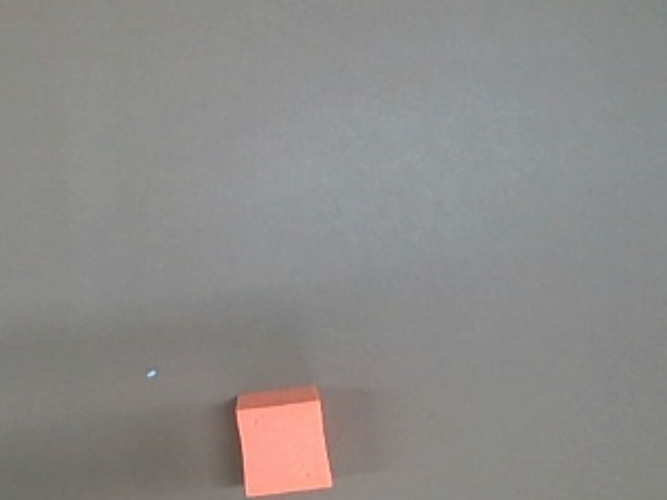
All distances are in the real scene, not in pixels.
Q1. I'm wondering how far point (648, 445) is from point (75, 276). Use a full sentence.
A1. The estimated distance from point (648, 445) to point (75, 276) is 45.5 cm.

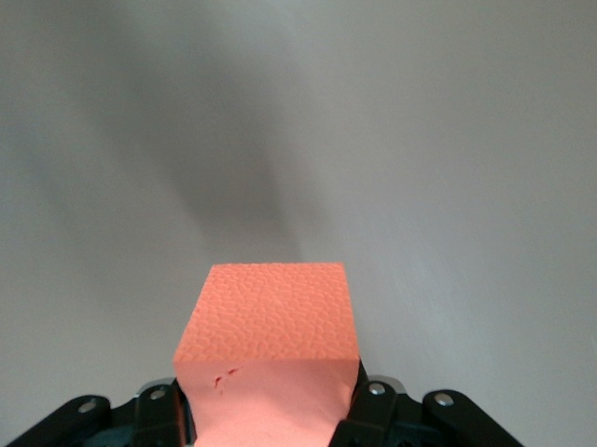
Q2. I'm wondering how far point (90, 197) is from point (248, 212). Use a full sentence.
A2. The estimated distance from point (90, 197) to point (248, 212) is 13.4 cm.

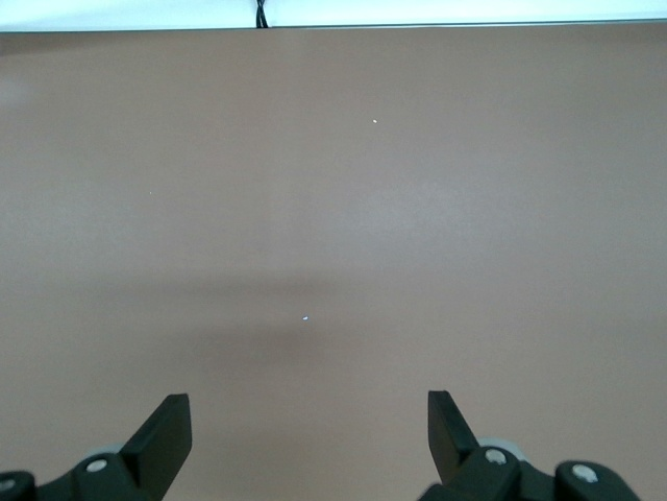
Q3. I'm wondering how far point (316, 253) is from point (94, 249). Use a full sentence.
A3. The estimated distance from point (316, 253) to point (94, 249) is 32.8 cm.

